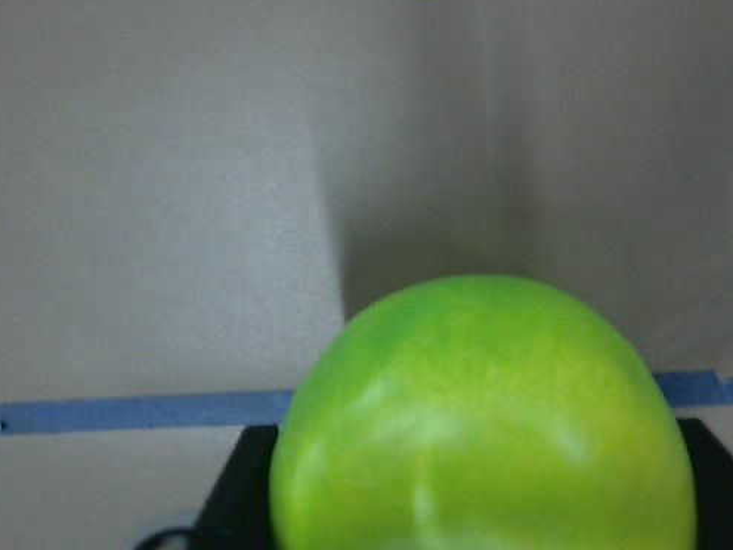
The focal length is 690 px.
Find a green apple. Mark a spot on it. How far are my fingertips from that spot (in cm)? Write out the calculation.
Where the fingertips would meet: pixel (468, 442), depth ≈ 16.0 cm
Green apple: pixel (479, 413), depth ≈ 11.4 cm
Ahead = object depth - fingertip depth = 11.4 - 16.0 = -4.6 cm
Right of the fingertips ≈ -0.2 cm
Down from the fingertips ≈ -2.1 cm
Distance = √(ahead² + right² + down²) = √((-4.6)² + (-0.2)² + (-2.1)²) = 5.1 cm
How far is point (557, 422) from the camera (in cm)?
11.3
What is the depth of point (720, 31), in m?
0.145
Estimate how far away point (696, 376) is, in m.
0.166
